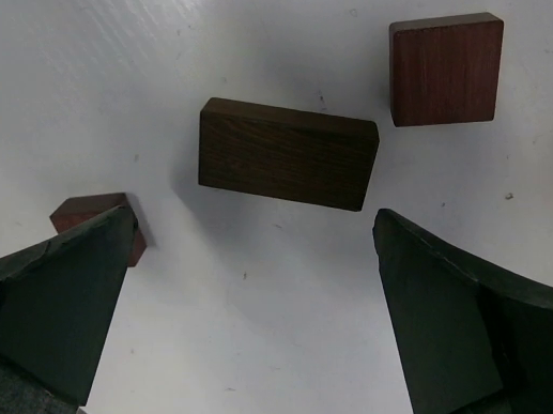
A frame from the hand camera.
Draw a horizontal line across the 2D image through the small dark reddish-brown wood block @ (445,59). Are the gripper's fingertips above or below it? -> Below.
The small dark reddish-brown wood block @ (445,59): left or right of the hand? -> Right.
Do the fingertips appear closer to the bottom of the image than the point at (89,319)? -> No.
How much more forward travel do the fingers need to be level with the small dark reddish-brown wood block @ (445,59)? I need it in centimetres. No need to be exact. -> 2cm.
